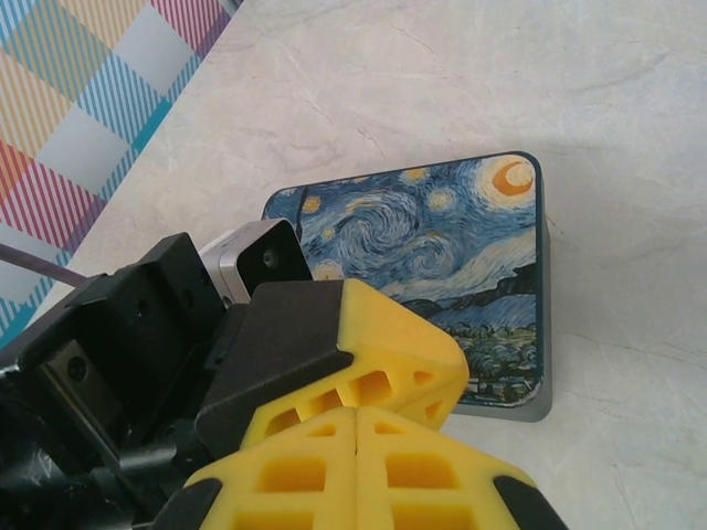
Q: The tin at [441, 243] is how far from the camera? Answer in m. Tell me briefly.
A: About 0.221 meters.
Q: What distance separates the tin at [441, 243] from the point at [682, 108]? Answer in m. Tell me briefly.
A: Around 0.189 meters.
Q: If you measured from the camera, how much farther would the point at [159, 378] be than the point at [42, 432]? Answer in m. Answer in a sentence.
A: The point at [159, 378] is farther by 0.022 meters.
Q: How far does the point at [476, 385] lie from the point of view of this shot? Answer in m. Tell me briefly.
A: Looks like 0.186 meters.
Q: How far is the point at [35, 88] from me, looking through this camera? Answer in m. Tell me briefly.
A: 0.520 meters from the camera.
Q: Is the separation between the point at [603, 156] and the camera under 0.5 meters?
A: Yes
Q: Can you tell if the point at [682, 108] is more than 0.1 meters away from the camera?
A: Yes
